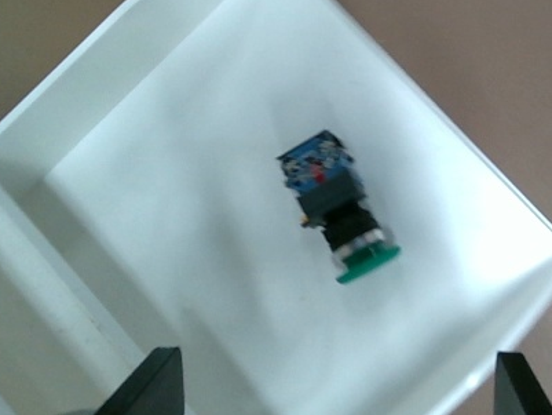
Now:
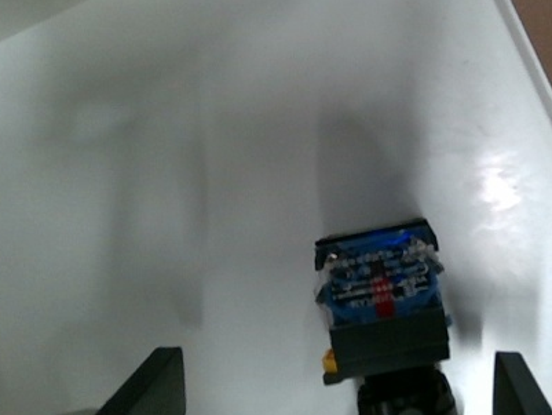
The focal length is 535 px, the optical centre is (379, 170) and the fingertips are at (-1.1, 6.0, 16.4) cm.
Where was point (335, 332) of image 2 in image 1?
[300, 198]
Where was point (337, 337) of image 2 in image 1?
[301, 200]
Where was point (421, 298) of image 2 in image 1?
[337, 166]
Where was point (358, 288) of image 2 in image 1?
[303, 173]
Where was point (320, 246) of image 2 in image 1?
[280, 160]
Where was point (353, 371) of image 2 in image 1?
[315, 214]
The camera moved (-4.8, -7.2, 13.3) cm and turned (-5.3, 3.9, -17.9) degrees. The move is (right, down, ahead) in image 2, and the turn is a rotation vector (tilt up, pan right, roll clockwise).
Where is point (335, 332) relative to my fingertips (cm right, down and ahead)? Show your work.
In image 1: (300, 198)
Lens distortion: small
Without the rotation = (300, 198) rotated by (5.3, -3.9, 17.9) degrees = (266, 118)
Disparity in y = 118 − 332 = -214 px
Pixels from centre = 118 − 170 = -52 px
Depth = (focal length × move down − pixels from centre × move ahead) / disparity = (535 × (-7.2) − (-52) × 13.3) / (-214) = (-3852 − (-691.6)) / (-214) = -3160.4 / (-214) = 14.8 cm
Right of the camera = (x − centre x) × depth / focal length = (335 − 379) × 14.8 / 535 = -1.2 cm
Down from the camera = (y − centre y) × depth / focal length = (332 − 170) × 14.8 / 535 = 4.5 cm
Offset = (right, down, depth) − fingertips = (-1.2, 4.5, 14.8) − (-1.1, 6.0, 16.4) = (-0.1, -1.5, -1.6) cm
If I closed now, would that point be between the fingertips? maybe
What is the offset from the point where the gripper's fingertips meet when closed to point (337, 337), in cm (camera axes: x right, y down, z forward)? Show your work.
In image 1: (301, 200)
Lens distortion: small
Without the rotation = (301, 200) rotated by (5.3, -3.9, 17.9) degrees = (266, 120)
Disparity in y = 120 − 337 = -217 px
Pixels from centre = 120 − 170 = -50 px
Depth = (focal length × move down − pixels from centre × move ahead) / disparity = (535 × (-7.2) − (-50) × 13.3) / (-217) = (-3852 − (-665)) / (-217) = -3187 / (-217) = 14.7 cm
Right of the camera = (x − centre x) × depth / focal length = (337 − 379) × 14.7 / 535 = -1.2 cm
Down from the camera = (y − centre y) × depth / focal length = (337 − 170) × 14.7 / 535 = 4.6 cm
Offset = (right, down, depth) − fingertips = (-1.2, 4.6, 14.7) − (-1.1, 6.0, 16.4) = (-0.1, -1.4, -1.7) cm
If I closed now, would that point be between the fingertips? maybe
